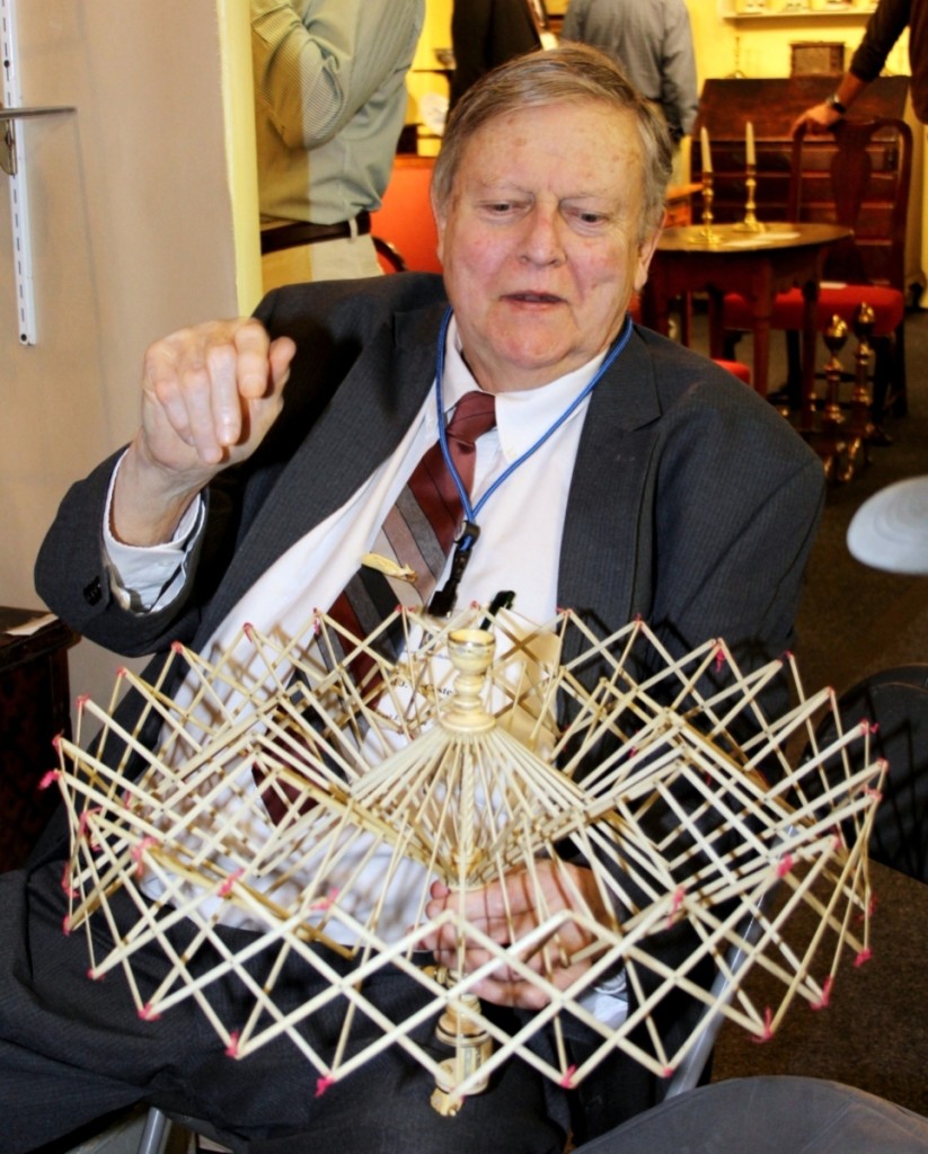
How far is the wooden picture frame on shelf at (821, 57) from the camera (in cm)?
733.2
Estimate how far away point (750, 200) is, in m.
4.45
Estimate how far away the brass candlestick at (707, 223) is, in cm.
425.8
